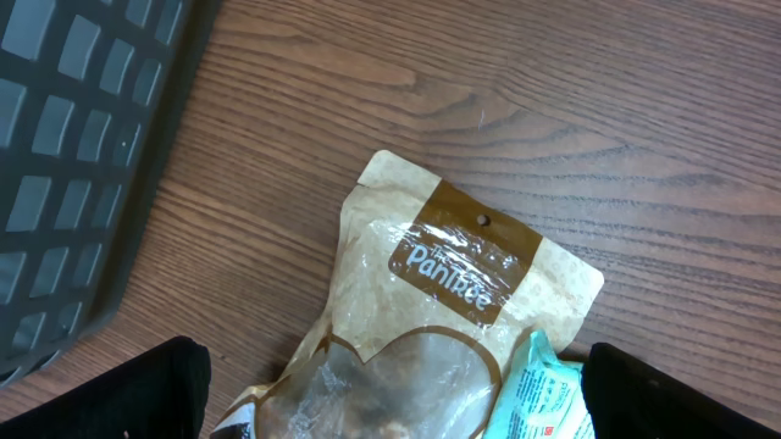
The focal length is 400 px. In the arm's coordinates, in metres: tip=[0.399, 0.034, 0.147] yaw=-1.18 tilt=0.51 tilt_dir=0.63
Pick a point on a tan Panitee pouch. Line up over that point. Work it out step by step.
Tan Panitee pouch: at (454, 281)
Spot straight below the gripper: (419, 290)
Gap right in the picture ≈ 0.018 m
Gap up in the picture ≈ 0.005 m
Picture right, in the arm's axes = (cos(yaw), sin(yaw)) = (cos(-1.18), sin(-1.18)) = (0.381, -0.925)
Picture up, in the arm's axes = (-sin(yaw), cos(yaw)) = (0.925, 0.381)
Move = gap right * picture right + gap up * picture up = 0.018 * (0.381, -0.925) + 0.005 * (0.925, 0.381) = (0.011, -0.015) m
New position = tip + move = (0.399, 0.034) + (0.011, -0.015) = (0.410, 0.019) m
Distance to move = sqrt(0.011^2 + (-0.015)^2) = 0.019 m
Lined up already (within 0.02 m)? 0.019 < 0.02, so yes
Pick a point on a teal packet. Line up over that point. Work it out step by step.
Teal packet: at (541, 410)
Spot straight below the gripper: (419, 290)
Gap right in the picture ≈ 0.064 m
Gap up in the picture ≈ -0.060 m
Picture right, in the arm's axes = (cos(yaw), sin(yaw)) = (cos(-1.18), sin(-1.18)) = (0.381, -0.925)
Picture up, in the arm's axes = (-sin(yaw), cos(yaw)) = (0.925, 0.381)
Move = gap right * picture right + gap up * picture up = 0.064 * (0.381, -0.925) + (-0.060) * (0.925, 0.381) = (-0.031, -0.082) m
New position = tip + move = (0.399, 0.034) + (-0.031, -0.082) = (0.368, -0.048) m
Distance to move = sqrt((-0.031)^2 + (-0.082)^2) = 0.088 m
Lined up already (within 0.02 m)? 0.088 >= 0.02, so no
